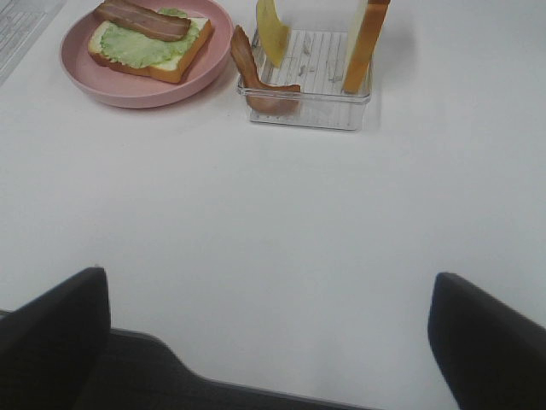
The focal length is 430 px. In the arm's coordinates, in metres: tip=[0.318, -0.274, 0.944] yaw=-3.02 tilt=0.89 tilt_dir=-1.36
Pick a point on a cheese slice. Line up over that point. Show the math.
Cheese slice: at (364, 30)
Spot straight below the gripper: (298, 381)
Error right in the image ≈ 0.075 m
Error up in the image ≈ 0.301 m
Image right, in the arm's axes = (cos(yaw), sin(yaw)) = (cos(-3.02), sin(-3.02)) = (-0.993, -0.121)
Image up, in the arm's axes = (-sin(yaw), cos(yaw)) = (0.121, -0.993)
Move = error right · image right + error up · image up = 0.075 · (-0.993, -0.121) + 0.301 · (0.121, -0.993) = (-0.038, -0.308) m
Goal = tip + move = (0.318, -0.274) + (-0.038, -0.308) = (0.280, -0.582) m
Distance to move = √((-0.038)² + (-0.308)²) = 0.310 m
Lined up before the move (within 0.02 m)? 0.310 ≥ 0.02, so no
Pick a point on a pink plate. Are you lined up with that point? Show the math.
Pink plate: at (116, 89)
Spot straight below the gripper: (298, 381)
Error right in the image ≈ -0.199 m
Error up in the image ≈ 0.312 m
Image right, in the arm's axes = (cos(yaw), sin(yaw)) = (cos(-3.02), sin(-3.02)) = (-0.993, -0.121)
Image up, in the arm's axes = (-sin(yaw), cos(yaw)) = (0.121, -0.993)
Move = error right · image right + error up · image up = -0.199 · (-0.993, -0.121) + 0.312 · (0.121, -0.993) = (0.235, -0.286) m
Goal = tip + move = (0.318, -0.274) + (0.235, -0.286) = (0.553, -0.560) m
Distance to move = √(0.235² + (-0.286)²) = 0.370 m
Lined up (within 0.02 m)? 0.370 ≥ 0.02, so no
